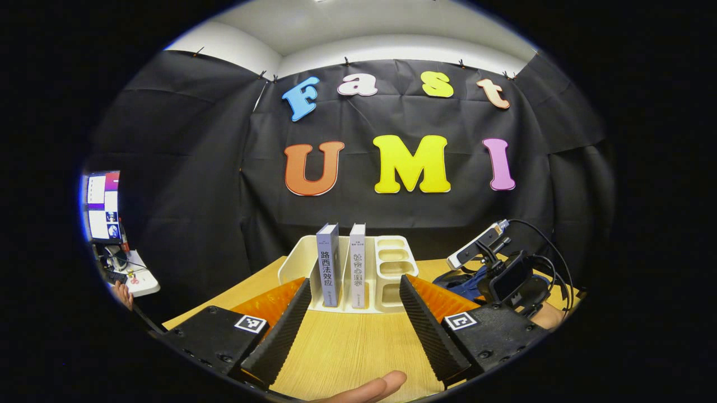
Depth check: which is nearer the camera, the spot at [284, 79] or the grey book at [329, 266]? grey book at [329, 266]
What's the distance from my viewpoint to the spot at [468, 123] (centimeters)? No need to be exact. 65
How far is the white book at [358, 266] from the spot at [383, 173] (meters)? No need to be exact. 0.50
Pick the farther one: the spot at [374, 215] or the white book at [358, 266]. spot at [374, 215]
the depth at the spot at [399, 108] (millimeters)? 739
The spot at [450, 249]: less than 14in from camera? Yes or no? No
